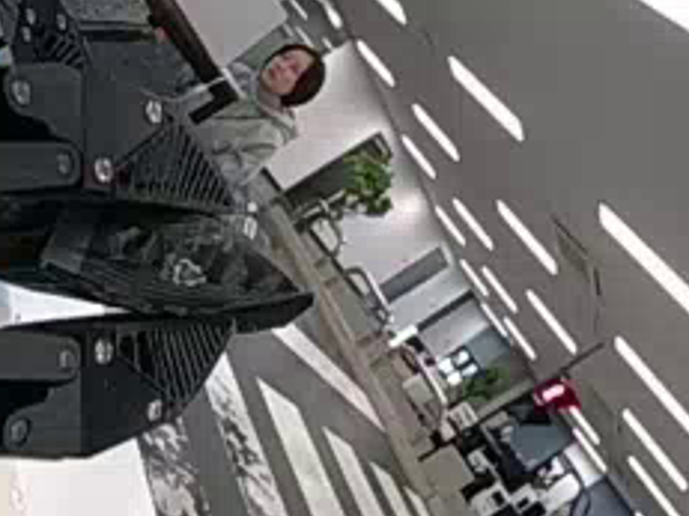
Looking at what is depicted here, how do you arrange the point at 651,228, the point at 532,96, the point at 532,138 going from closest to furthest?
the point at 651,228, the point at 532,96, the point at 532,138

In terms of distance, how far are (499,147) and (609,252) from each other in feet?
5.631

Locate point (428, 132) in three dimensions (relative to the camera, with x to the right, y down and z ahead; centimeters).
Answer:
(105.6, -156.7, 802.7)

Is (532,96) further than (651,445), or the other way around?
(651,445)

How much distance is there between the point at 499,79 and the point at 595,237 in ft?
5.311

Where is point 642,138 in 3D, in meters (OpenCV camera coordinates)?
(1.830, -0.737, 3.764)

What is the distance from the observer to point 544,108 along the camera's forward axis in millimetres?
4931

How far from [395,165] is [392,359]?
247.0 cm

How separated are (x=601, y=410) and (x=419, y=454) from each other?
8.573 ft

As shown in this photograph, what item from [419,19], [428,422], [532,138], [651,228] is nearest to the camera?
[651,228]

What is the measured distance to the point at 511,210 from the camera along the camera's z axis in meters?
7.356

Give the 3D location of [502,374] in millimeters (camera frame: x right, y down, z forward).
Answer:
(2025, 1488, 8092)

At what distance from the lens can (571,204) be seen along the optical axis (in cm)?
557.1

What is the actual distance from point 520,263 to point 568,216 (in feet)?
6.011

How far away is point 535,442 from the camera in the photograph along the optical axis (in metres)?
7.790

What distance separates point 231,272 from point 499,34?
16.960 ft

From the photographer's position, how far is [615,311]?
20.171ft

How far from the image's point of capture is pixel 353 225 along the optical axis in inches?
323.40

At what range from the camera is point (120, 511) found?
569 millimetres

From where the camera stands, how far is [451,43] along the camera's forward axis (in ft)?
20.054

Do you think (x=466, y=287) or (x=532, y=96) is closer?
(x=532, y=96)

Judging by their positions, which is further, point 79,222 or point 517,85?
point 517,85

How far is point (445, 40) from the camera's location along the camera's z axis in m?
6.221
